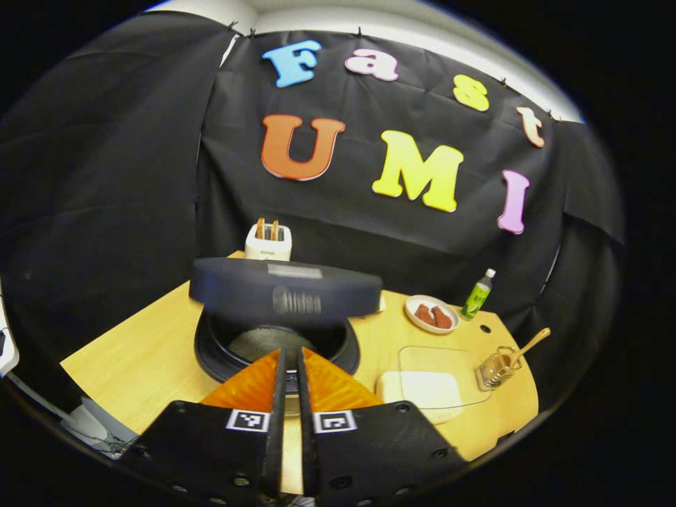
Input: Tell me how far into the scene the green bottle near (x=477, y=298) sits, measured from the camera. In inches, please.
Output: Approximately 24.7 in.
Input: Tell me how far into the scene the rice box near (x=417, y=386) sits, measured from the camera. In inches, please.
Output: Approximately 13.2 in.
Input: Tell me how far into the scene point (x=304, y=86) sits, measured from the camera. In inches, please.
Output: Approximately 25.5 in.
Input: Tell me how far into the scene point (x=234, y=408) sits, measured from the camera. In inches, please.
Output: Approximately 2.6 in.
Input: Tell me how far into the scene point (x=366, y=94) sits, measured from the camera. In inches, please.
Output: Approximately 25.7 in.
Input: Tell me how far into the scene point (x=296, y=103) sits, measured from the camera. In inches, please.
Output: Approximately 26.6 in.
